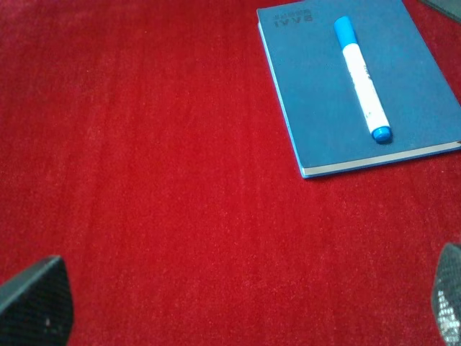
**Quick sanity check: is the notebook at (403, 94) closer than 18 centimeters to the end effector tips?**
no

